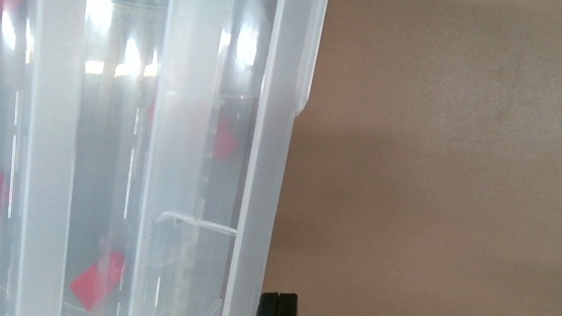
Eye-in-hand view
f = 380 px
How much is the width of the red block seen at 99,279 in mm?
18

